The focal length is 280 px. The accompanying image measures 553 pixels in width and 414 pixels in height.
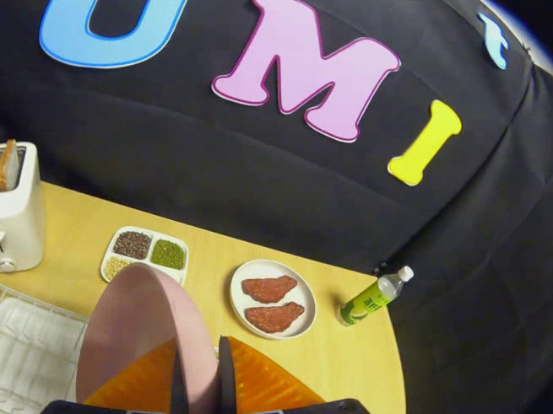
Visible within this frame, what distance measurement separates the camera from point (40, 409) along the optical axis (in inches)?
6.07

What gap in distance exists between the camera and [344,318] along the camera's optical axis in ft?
1.927

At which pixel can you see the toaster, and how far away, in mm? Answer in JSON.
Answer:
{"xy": [2, 219], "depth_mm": 222}

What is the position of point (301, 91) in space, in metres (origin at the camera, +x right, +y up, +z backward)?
(0.065, 0.274, -0.532)

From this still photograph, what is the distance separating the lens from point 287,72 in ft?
1.633

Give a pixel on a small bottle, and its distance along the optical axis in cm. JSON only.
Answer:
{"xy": [374, 296], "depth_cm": 54.3}

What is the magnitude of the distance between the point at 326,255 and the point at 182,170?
0.566 m

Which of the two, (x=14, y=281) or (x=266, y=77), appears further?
(x=266, y=77)

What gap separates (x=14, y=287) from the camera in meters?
0.273

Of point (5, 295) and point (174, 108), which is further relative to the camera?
point (174, 108)

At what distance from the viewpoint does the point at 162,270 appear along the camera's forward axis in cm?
45.2

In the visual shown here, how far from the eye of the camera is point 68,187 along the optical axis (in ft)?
1.744

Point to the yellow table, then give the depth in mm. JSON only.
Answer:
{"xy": [84, 236], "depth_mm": 433}

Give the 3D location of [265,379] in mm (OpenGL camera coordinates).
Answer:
(0, -80, -92)

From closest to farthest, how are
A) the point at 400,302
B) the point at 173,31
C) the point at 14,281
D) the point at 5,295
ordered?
the point at 5,295 → the point at 14,281 → the point at 173,31 → the point at 400,302

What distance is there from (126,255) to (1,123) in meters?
0.483

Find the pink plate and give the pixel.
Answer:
(139, 320)

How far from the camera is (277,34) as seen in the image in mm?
438

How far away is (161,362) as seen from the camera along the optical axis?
0.093 m

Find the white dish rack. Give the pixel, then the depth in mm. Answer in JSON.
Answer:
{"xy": [0, 355], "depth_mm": 173}

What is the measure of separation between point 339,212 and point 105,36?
0.752 metres

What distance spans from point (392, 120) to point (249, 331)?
24.88 inches
